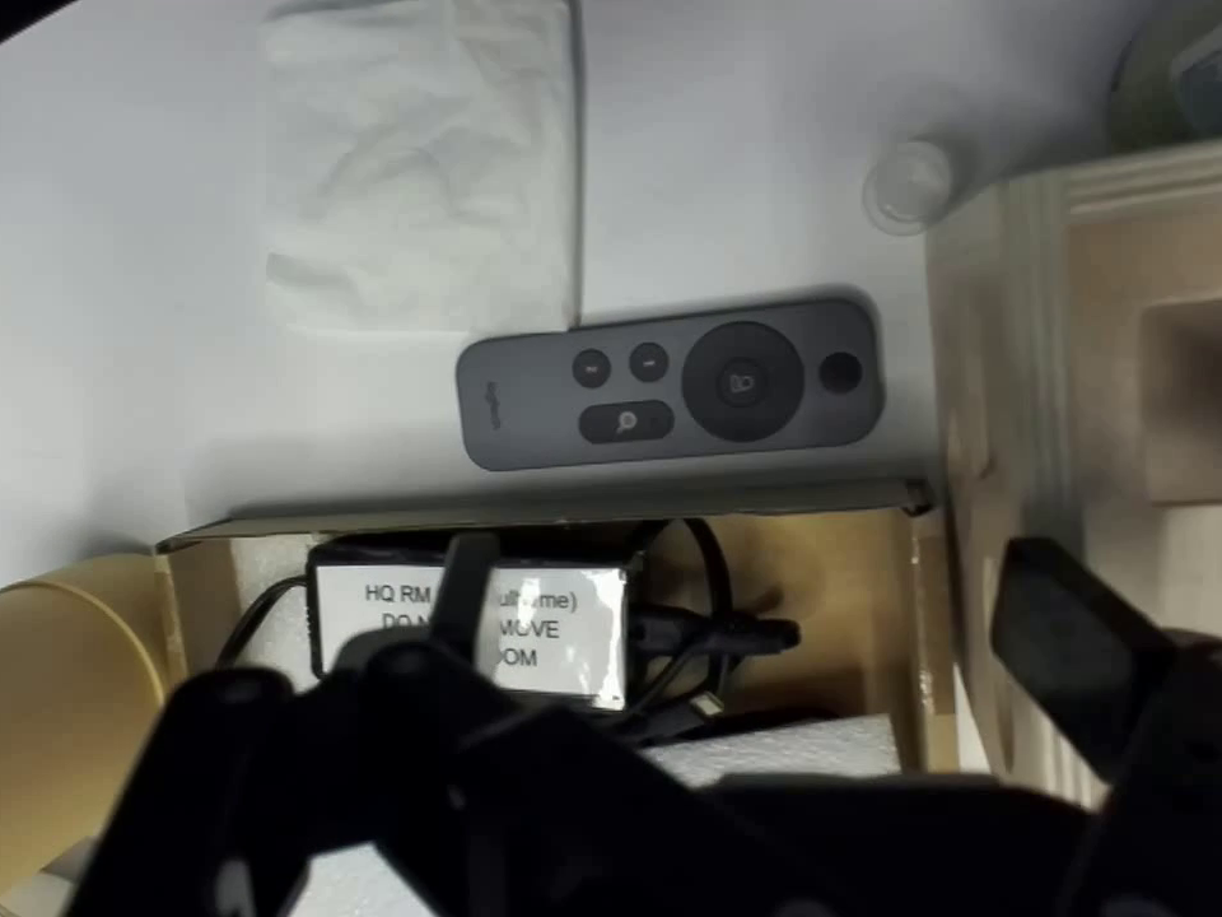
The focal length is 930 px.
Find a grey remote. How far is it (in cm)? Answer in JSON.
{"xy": [670, 383], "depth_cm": 30.9}
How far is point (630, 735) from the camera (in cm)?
30.0
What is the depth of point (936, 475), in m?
0.29
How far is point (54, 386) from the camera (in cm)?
38.2
